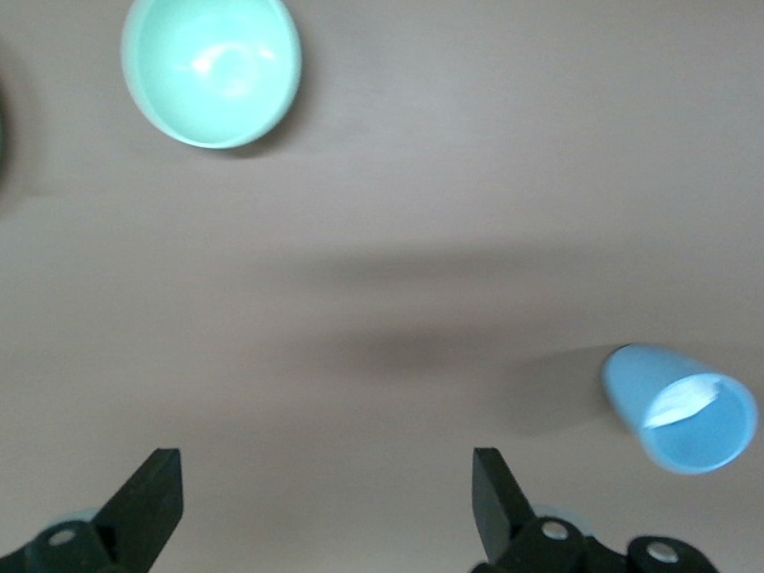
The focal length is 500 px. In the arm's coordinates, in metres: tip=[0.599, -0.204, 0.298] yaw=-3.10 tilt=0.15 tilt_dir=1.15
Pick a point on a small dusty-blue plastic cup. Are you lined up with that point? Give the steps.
Small dusty-blue plastic cup: at (691, 416)
Where the gripper would land: (370, 266)
Offset right in the picture ≈ 0.277 m
Offset up in the picture ≈ -0.123 m
Picture right, in the arm's axes = (cos(yaw), sin(yaw)) = (cos(-3.10), sin(-3.10)) = (-0.999, -0.042)
Picture up, in the arm's axes = (-sin(yaw), cos(yaw)) = (0.042, -0.999)
Move = offset right · picture right + offset up · picture up = 0.277 · (-0.999, -0.042) + (-0.123) · (0.042, -0.999) = (-0.282, 0.111) m
Goal = tip + move = (0.599, -0.204) + (-0.282, 0.111) = (0.317, -0.093) m
Distance to move = √((-0.282)² + 0.111²) = 0.303 m
Lined up (within 0.02 m)? 0.303 ≥ 0.02, so no
